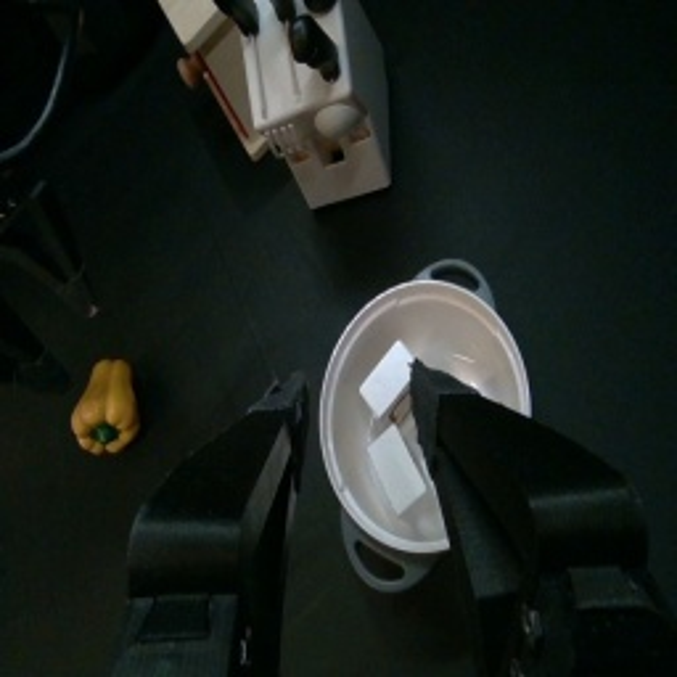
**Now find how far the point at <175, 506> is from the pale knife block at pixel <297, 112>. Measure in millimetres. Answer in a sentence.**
Between the pale knife block at pixel <297, 112> and the point at <175, 506>, the distance is 232 mm.

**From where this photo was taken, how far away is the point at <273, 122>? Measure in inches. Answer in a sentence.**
Seen from the camera, the point at <273, 122> lies at a depth of 10.7 in.

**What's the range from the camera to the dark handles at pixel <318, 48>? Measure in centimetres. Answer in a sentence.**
The depth of the dark handles at pixel <318, 48> is 22.0 cm.

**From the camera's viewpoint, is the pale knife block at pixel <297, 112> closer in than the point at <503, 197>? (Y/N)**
Y

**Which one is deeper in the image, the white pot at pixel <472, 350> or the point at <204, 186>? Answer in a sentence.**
When the point at <204, 186> and the white pot at pixel <472, 350> are compared by camera distance, the farther is the point at <204, 186>.

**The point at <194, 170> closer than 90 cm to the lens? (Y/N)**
Y

